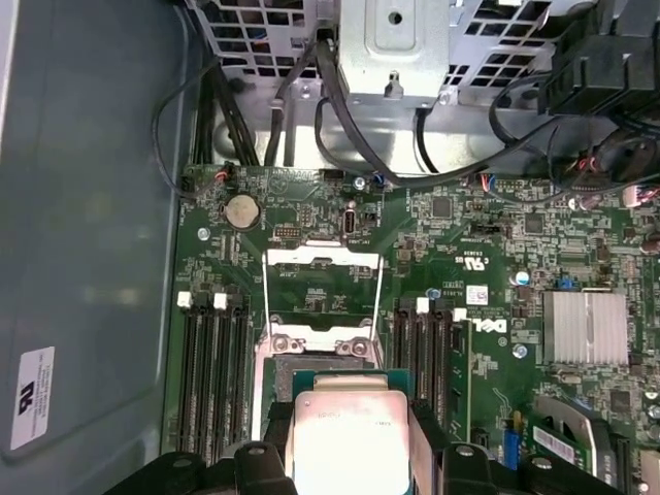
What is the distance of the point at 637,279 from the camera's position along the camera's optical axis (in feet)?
0.82

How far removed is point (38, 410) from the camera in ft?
0.45

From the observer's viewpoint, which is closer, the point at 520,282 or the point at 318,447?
the point at 318,447

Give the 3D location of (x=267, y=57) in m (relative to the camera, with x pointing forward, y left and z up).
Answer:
(0.246, 0.036, 0.117)

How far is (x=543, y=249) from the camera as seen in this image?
252 mm

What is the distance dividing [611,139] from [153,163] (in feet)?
0.86

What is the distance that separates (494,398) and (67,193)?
0.24 metres

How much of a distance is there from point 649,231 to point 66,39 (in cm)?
31.8

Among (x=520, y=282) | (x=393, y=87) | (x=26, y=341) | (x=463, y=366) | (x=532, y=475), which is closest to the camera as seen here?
(x=532, y=475)

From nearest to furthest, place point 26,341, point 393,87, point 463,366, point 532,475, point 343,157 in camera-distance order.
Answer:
1. point 532,475
2. point 26,341
3. point 393,87
4. point 463,366
5. point 343,157

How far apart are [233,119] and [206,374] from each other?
0.531 ft

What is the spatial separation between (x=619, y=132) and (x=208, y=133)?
255 millimetres

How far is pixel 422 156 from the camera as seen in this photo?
0.862 feet

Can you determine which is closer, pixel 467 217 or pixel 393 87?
pixel 393 87

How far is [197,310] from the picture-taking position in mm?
237

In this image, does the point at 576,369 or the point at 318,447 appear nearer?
the point at 318,447

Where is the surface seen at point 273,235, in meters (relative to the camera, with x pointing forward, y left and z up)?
(0.252, 0.033, 0.010)

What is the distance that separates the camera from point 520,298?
0.25 meters

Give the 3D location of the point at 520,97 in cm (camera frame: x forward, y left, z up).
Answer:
(27.9, -13.2, 10.6)

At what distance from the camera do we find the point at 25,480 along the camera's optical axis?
13.2 cm

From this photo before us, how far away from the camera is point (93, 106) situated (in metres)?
0.15

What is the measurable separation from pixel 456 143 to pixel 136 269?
0.21 meters

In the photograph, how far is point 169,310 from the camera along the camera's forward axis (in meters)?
0.24
